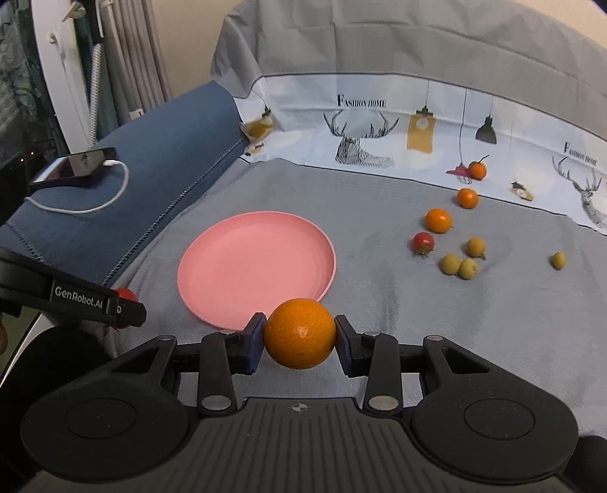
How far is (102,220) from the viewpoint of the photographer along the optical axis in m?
0.301

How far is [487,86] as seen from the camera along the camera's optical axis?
0.457 meters

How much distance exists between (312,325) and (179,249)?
0.324 meters

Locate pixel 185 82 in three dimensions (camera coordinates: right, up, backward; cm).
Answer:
(-44.1, 65.6, -87.8)

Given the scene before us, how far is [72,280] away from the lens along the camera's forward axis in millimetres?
92

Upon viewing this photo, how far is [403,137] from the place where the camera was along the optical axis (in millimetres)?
586

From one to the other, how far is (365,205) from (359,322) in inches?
8.75

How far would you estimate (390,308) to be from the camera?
310 mm

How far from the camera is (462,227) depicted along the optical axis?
1.303 ft

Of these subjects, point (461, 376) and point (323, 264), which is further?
point (323, 264)

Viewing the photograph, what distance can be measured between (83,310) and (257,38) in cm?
70.7

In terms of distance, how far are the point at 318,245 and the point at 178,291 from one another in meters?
0.192

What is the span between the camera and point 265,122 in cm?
61.8

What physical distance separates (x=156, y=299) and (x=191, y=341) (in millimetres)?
83

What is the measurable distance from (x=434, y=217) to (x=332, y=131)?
14.27 inches

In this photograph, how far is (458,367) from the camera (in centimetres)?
7.5

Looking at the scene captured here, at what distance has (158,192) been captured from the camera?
1.308 feet

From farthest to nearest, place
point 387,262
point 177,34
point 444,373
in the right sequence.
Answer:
point 177,34 > point 387,262 > point 444,373

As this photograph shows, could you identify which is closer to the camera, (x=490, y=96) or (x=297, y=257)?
(x=297, y=257)

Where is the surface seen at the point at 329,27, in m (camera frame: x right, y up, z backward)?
(0.066, 0.514, -0.492)

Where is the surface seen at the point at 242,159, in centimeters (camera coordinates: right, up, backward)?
(-12.8, 20.9, -59.6)

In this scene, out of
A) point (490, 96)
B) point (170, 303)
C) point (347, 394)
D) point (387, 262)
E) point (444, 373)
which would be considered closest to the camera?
point (444, 373)

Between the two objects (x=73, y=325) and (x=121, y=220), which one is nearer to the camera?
(x=73, y=325)
